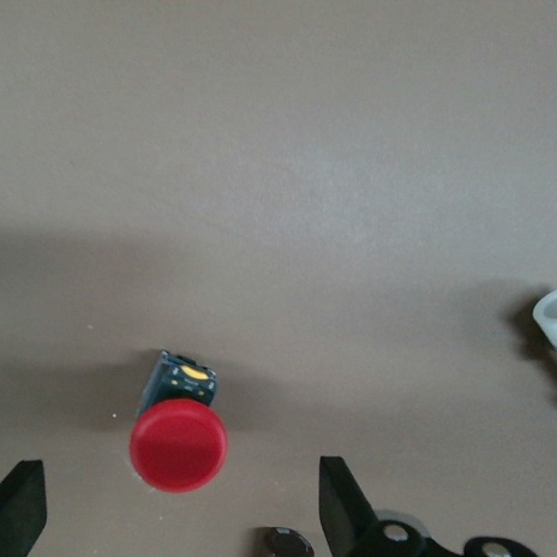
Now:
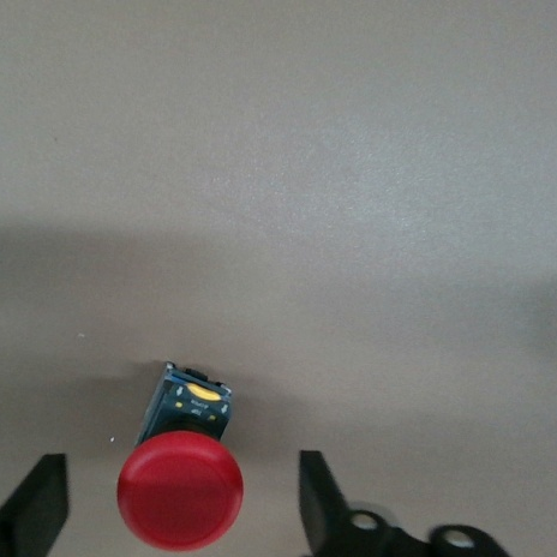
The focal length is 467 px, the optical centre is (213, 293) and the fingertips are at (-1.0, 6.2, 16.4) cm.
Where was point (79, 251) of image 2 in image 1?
[89, 256]
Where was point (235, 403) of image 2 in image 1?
[219, 384]
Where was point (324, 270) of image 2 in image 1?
[293, 275]
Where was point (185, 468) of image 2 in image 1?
[183, 426]
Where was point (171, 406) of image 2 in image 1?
[168, 383]
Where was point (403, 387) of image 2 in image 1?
[357, 371]
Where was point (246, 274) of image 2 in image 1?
[229, 277]
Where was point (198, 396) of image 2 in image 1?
[190, 376]
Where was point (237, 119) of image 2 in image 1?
[223, 149]
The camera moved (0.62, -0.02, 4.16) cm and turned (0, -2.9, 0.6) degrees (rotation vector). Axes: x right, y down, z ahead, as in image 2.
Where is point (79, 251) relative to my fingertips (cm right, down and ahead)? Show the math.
Same point in image 1: (89, 256)
Lens distortion: small
Corrected for the turn = (89, 256) rotated by (0, 2.9, -0.6) degrees = (114, 258)
Disparity in x = 114 − 79 = 35 px
Pixels from centre = 114 − 213 = -99 px
Depth = (focal length × move right − pixels from centre × move ahead) ÷ disparity = (467 × 0.62 − (-99) × 4.16) ÷ 35 = (289.54 − (-411.84)) ÷ 35 = 701.38 ÷ 35 = 20.0 cm
Right of the camera = (x − centre x) × depth ÷ focal length = (79 − 213) × 20.0 ÷ 467 = -5.7 cm
Down from the camera = (y − centre y) × depth ÷ focal length = (251 − 293) × 20.0 ÷ 467 = -1.8 cm
Offset = (right, down, depth) − fingertips = (-5.7, -1.8, 20.0) − (-1.0, 6.2, 16.4) = (-4.7, -8.0, 3.6) cm
If I closed now, would that point be between the fingertips? no
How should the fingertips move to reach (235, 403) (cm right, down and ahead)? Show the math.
Same point in image 1: (219, 384)
Lens distortion: small
Corrected for the turn = (219, 384) rotated by (0, 2.9, -0.6) degrees = (244, 384)
Disparity in y = 384 − 403 = -19 px
Pixels from centre = 384 − 293 = 91 px
Depth = (focal length × move down − pixels from centre × move ahead) ÷ disparity = (467 × (-0.02) − 91 × 4.16) ÷ (-19) = (-9.34 − 378.56) ÷ (-19) = -387.9 ÷ (-19) = 20.4 cm
Right of the camera = (x − centre x) × depth ÷ focal length = (235 − 213) × 20.4 ÷ 467 = 1.0 cm
Down from the camera = (y − centre y) × depth ÷ focal length = (403 − 293) × 20.4 ÷ 467 = 4.8 cm
Offset = (right, down, depth) − fingertips = (1.0, 4.8, 20.4) − (-1.0, 6.2, 16.4) = (2.0, -1.4, 4.0) cm
If I closed now, would that point be between the fingertips? no
